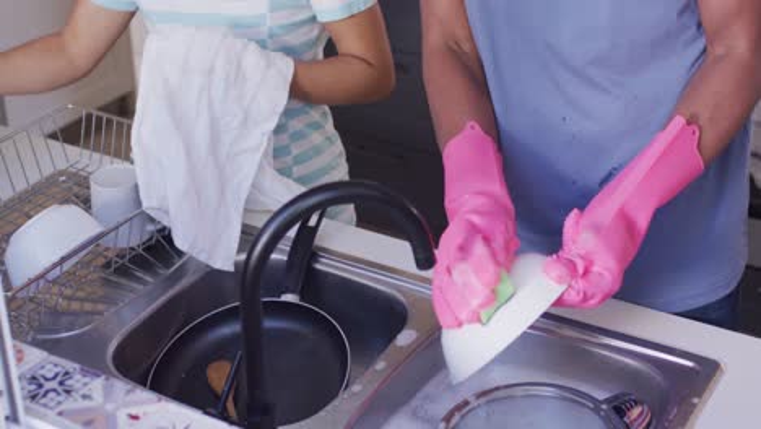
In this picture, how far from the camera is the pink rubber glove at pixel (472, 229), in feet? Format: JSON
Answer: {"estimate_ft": 6.3}
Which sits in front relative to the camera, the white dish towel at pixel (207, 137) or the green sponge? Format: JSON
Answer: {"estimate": "green sponge"}
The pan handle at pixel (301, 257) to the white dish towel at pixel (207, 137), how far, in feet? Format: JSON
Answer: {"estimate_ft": 0.7}
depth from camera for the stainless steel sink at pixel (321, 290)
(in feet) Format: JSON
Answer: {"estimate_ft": 7.3}
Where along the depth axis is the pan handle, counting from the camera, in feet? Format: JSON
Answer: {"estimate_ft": 7.2}
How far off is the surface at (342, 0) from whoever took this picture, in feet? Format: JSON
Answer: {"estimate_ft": 7.8}
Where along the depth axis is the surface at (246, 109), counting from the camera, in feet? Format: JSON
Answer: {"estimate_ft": 7.3}
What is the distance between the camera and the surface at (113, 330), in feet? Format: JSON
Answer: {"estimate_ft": 6.8}
